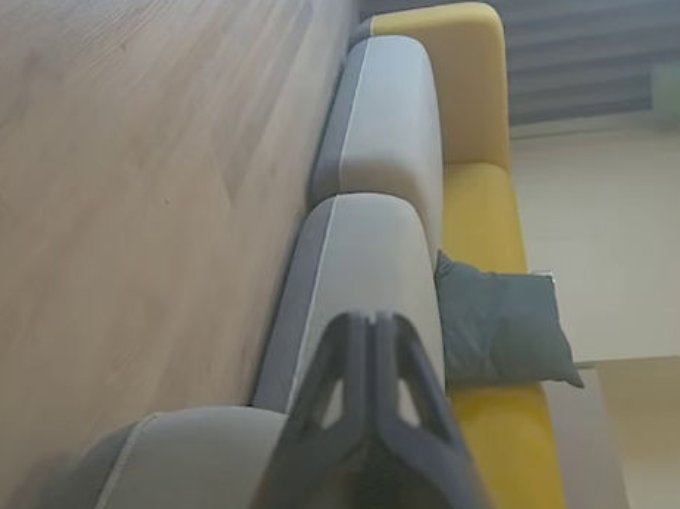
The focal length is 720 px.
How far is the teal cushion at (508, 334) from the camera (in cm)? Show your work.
Physical size ≈ 34.0 cm
Edges: (508, 384), (509, 275)
Apparent size = √((509 − 508)² + (384 − 275)²) = 109 px
Distance from the camera = focal length × physical size ÷ apparent size = 720 × 34.0 ÷ 109 = 224.6 cm
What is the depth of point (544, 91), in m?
3.779
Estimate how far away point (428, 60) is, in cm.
273.6
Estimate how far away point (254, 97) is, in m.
1.638
